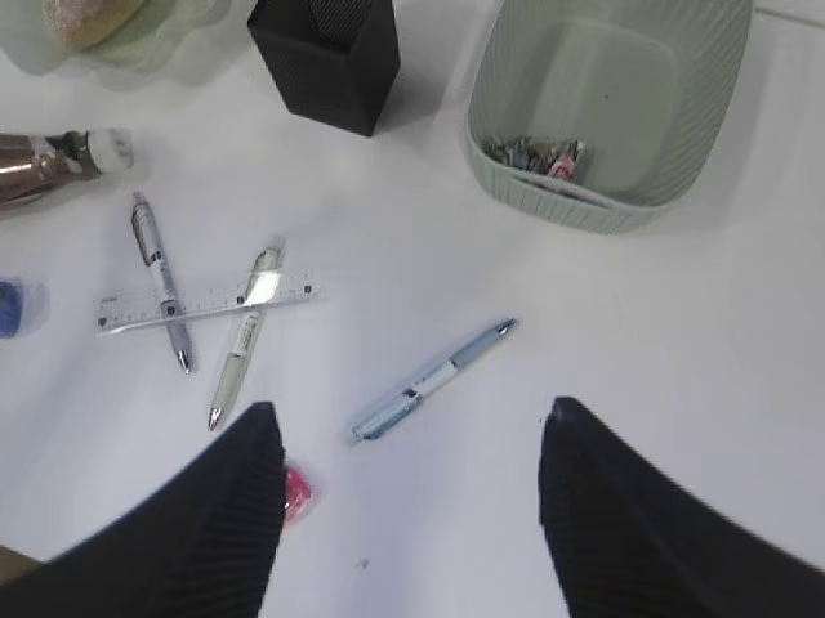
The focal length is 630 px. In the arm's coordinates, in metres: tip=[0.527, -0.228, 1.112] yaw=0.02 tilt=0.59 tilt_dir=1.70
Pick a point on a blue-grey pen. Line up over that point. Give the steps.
Blue-grey pen: pixel (410, 398)
Spot straight below the gripper: (435, 396)
Gap right in the image ≈ -0.016 m
Gap up in the image ≈ -0.002 m
Image right, in the arm's axes = (cos(yaw), sin(yaw)) = (cos(0.02), sin(0.02)) = (1.000, 0.020)
Image up, in the arm's axes = (-sin(yaw), cos(yaw)) = (-0.020, 1.000)
Move = gap right × image right + gap up × image up = -0.016 × (1.000, 0.020) + (-0.002) × (-0.020, 1.000) = (-0.016, -0.002) m
New position = tip + move = (0.527, -0.228) + (-0.016, -0.002) = (0.511, -0.230) m
Length of the move = √((-0.016)² + (-0.002)²) = 0.016 m
Already lined up (within 0.02 m)? 0.016 < 0.02, so yes
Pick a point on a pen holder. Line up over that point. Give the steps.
Pen holder: pixel (328, 50)
Spot straight below the gripper: (435, 396)
Gap right in the image ≈ -0.063 m
Gap up in the image ≈ 0.215 m
Image right, in the arm's axes = (cos(yaw), sin(yaw)) = (cos(0.02), sin(0.02)) = (1.000, 0.020)
Image up, in the arm's axes = (-sin(yaw), cos(yaw)) = (-0.020, 1.000)
Move = gap right × image right + gap up × image up = -0.063 × (1.000, 0.020) + 0.215 × (-0.020, 1.000) = (-0.067, 0.214) m
New position = tip + move = (0.527, -0.228) + (-0.067, 0.214) = (0.460, -0.014) m
Length of the move = √((-0.067)² + 0.214²) = 0.224 m
Already lined up (within 0.02 m)? 0.224 ≥ 0.02, so no
